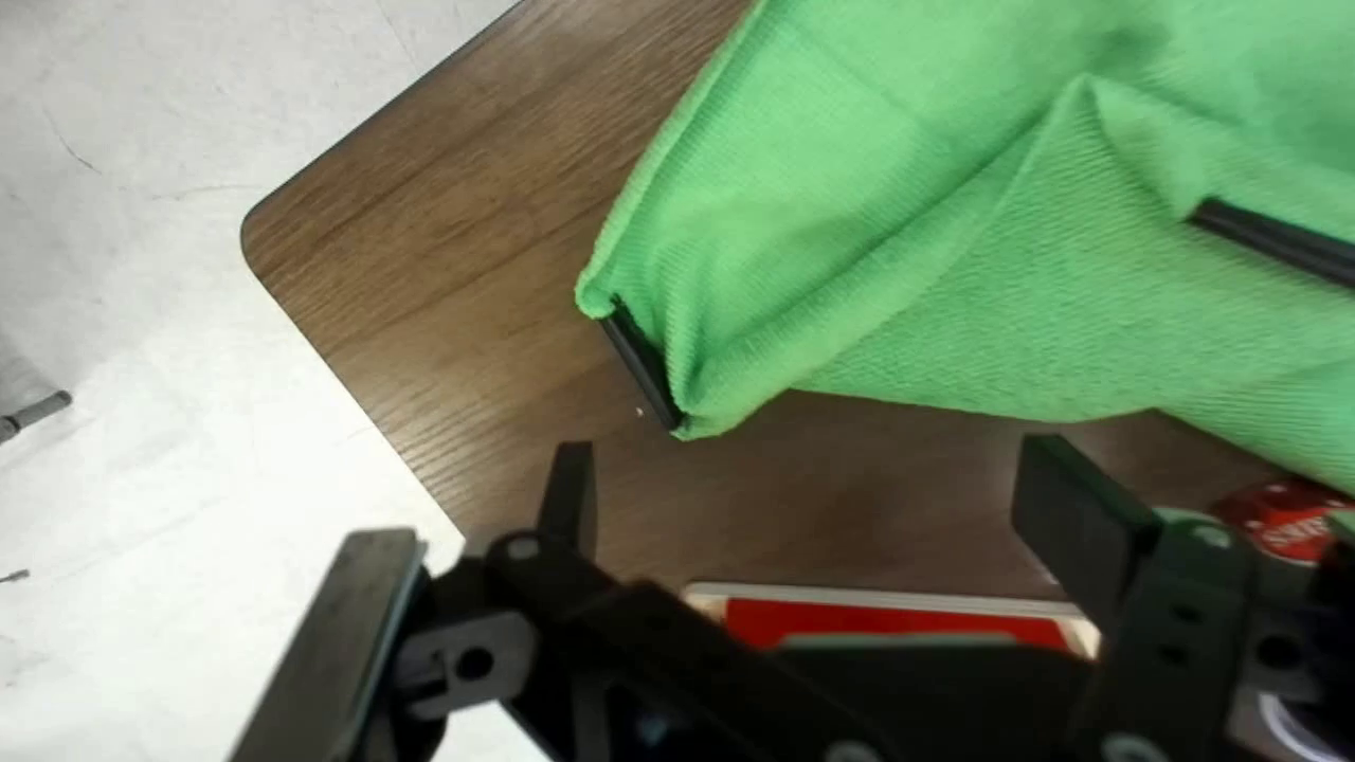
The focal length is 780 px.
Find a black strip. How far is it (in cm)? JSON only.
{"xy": [640, 364], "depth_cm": 26.1}
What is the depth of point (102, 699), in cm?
152.4
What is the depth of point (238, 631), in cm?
140.0
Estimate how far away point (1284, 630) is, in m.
0.105
